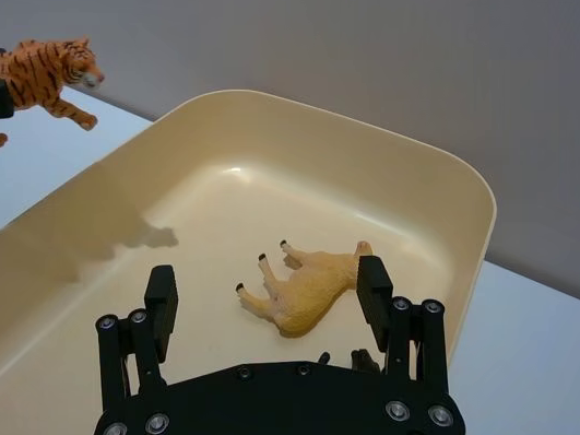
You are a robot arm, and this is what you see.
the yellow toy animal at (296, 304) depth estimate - 28.1 cm
